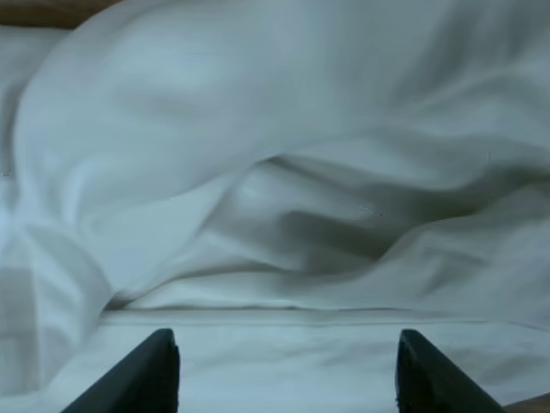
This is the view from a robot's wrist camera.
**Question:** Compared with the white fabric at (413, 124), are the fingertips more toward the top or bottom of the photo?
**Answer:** Bottom.

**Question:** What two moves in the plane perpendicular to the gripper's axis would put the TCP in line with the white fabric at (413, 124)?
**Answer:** Right: 3.9 centimetres, then up: 2.0 centimetres.

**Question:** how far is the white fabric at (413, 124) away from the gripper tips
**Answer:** ~8.7 centimetres.

